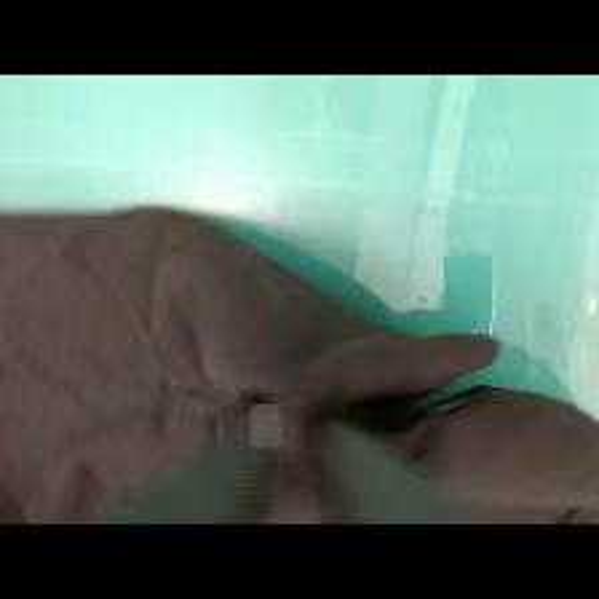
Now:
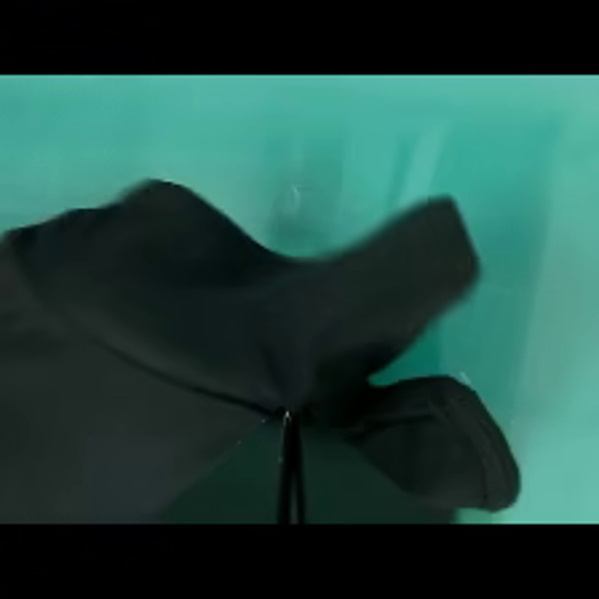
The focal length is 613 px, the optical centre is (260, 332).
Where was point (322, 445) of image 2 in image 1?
on the gripper
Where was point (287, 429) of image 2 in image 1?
on the gripper
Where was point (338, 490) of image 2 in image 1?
on the gripper
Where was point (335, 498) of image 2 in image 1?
on the gripper
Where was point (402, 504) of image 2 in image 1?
on the gripper
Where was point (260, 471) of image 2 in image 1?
on the gripper
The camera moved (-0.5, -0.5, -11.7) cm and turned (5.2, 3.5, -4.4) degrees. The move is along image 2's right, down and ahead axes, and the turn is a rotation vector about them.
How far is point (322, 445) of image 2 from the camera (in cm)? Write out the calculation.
Match in image 1: it moves with the camera, so can't triangulate
Depth: about 13.7 cm
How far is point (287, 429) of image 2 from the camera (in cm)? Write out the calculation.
Match in image 1: it moves with the camera, so can't triangulate
Depth: about 14.8 cm
